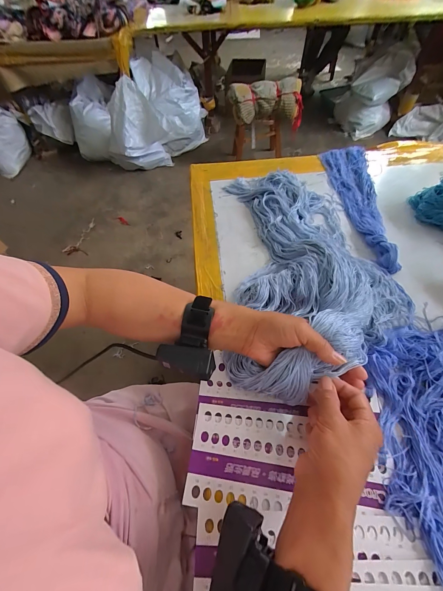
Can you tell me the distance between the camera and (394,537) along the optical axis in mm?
276

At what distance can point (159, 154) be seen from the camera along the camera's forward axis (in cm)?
174.7

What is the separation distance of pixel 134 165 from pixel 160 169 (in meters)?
0.176

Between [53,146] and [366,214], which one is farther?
[53,146]

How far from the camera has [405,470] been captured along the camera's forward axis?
302 mm

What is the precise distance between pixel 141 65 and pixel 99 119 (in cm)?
43.6

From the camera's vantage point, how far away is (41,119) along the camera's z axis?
1.888 m

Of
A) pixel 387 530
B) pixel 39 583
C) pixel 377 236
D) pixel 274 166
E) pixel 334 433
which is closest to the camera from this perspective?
pixel 39 583

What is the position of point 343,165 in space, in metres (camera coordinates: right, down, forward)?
(0.311, -0.333, 0.660)

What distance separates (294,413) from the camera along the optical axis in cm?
34.4

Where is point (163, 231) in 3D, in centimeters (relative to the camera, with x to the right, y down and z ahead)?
(-34.0, -38.0, 152.6)

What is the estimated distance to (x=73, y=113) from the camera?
5.933 ft

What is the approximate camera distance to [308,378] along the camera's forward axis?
31.1cm

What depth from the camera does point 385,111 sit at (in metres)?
1.952

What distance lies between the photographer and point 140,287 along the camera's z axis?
329 mm

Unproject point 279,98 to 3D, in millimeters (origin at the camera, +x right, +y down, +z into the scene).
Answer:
(326, -1108, 1452)

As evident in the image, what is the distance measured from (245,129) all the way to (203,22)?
0.625 metres

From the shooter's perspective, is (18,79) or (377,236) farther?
(18,79)

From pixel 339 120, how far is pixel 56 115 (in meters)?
2.188

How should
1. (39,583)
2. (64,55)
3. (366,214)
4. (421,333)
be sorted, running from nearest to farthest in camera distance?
(39,583) → (421,333) → (366,214) → (64,55)

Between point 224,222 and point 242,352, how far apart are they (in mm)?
337

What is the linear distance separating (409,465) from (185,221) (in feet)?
4.731

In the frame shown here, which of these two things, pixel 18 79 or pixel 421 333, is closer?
pixel 421 333
